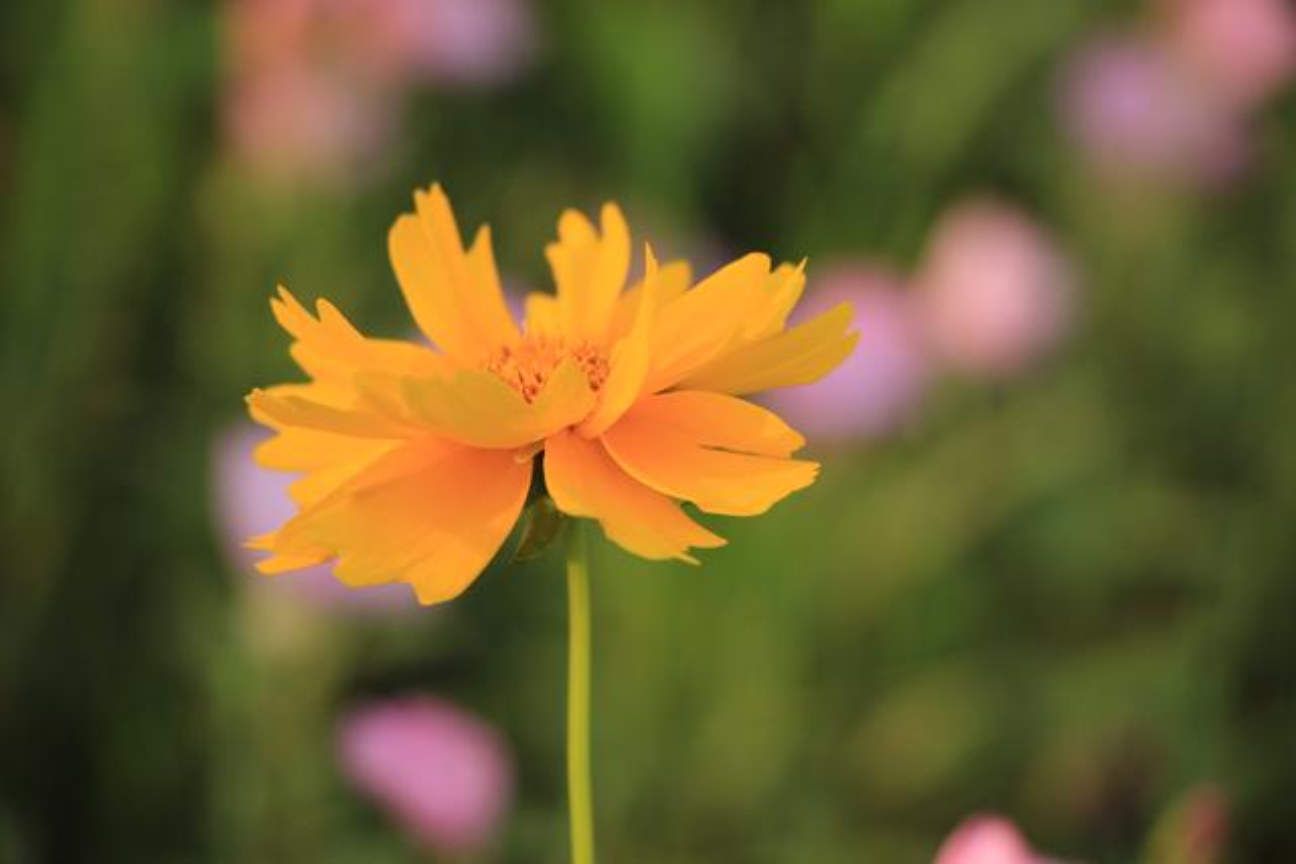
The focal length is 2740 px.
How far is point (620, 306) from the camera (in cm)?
25.3
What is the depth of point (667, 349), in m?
0.23
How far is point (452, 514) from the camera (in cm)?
22.0
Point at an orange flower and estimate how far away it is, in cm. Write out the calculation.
Position in the image: (533, 399)
Endpoints: (260, 454), (855, 338)
Span in pixels = √((855 − 260)² + (454 − 338)²) = 606 px
Real span ≈ 5.0 cm
Depth = focal length × real span ÷ span in pixels = 2740 × 5.0 ÷ 606 = 22.6 cm
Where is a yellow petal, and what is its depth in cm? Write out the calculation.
Position in the image: (416, 519)
Endpoints: (276, 551), (527, 490)
Span in pixels = √((527 − 276)² + (551 − 490)²) = 258 px
Real span ≈ 2.1 cm
Depth = focal length × real span ÷ span in pixels = 2740 × 2.1 ÷ 258 = 22.3 cm
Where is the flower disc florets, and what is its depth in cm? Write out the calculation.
Position in the image: (545, 361)
Endpoints: (487, 365), (606, 361)
Span in pixels = √((606 − 487)² + (365 − 361)²) = 119 px
Real span ≈ 1.1 cm
Depth = focal length × real span ÷ span in pixels = 2740 × 1.1 ÷ 119 = 25.3 cm
